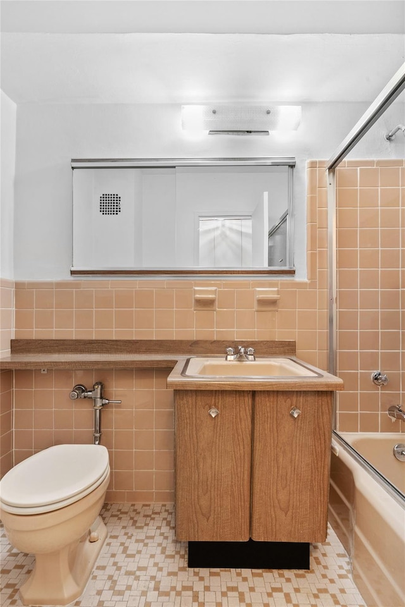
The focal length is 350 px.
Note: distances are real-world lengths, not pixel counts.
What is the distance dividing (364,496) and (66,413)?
1475 millimetres

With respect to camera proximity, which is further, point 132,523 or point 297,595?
point 132,523

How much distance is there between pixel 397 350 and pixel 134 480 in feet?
4.86

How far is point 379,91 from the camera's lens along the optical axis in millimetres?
1837

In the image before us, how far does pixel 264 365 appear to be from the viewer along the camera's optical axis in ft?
5.65

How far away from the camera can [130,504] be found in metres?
1.85

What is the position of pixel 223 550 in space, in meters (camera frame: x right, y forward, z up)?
(0.08, 1.39, -0.99)

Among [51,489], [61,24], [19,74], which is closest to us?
[51,489]

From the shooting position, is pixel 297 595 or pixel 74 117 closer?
pixel 297 595

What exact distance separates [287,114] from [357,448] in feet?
5.60

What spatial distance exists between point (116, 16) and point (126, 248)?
3.29 feet

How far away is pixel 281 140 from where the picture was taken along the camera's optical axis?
1913 mm

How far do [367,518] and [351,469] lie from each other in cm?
20

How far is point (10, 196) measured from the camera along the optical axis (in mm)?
1918

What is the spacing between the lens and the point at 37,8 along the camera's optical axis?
141 centimetres

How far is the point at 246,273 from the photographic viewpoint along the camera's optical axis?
6.19ft

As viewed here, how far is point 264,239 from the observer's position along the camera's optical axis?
1877 millimetres

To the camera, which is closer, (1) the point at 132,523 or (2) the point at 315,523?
(2) the point at 315,523

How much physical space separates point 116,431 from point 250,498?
87 cm

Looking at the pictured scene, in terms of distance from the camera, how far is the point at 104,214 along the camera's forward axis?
6.26 ft

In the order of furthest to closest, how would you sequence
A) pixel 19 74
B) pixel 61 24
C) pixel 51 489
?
pixel 19 74 > pixel 61 24 > pixel 51 489

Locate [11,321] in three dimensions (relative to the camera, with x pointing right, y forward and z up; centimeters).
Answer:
(-105, 191, -10)

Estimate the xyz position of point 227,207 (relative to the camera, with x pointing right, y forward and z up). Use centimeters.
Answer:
(14, 188, 52)
